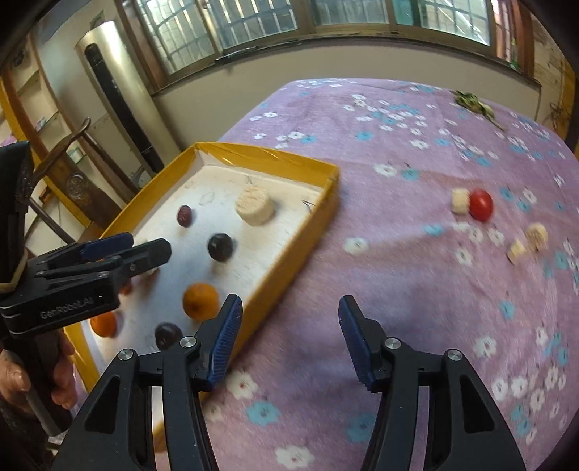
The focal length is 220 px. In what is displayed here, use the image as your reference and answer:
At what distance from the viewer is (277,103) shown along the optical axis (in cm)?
43.0

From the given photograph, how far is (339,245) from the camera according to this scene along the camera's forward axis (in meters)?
0.188

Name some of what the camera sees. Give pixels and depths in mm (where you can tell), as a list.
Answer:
- purple flowered cloth (415,290): 148 mm
- yellow-rimmed white tray (290,250): 156 mm
- red tomato (481,205)

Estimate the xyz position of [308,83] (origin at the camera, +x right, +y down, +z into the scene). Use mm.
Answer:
(55, -426, 487)

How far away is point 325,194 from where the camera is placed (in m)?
0.177

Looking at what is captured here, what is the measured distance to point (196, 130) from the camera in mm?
1575

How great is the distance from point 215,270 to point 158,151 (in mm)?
1738

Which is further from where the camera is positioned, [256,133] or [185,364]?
[256,133]

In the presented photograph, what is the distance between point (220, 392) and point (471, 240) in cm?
24.6

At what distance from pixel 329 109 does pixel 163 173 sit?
11.93 inches

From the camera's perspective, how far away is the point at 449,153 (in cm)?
22.3

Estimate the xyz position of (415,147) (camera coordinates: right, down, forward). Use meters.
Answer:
(0.174, -0.128, 0.245)

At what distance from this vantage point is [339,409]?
0.114 m

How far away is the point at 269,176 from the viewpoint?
0.841ft

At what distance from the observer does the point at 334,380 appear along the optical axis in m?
0.128

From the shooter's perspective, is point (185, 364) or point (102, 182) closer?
point (185, 364)

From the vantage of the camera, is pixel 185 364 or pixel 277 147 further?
pixel 277 147

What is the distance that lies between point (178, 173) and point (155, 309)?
19.4 centimetres
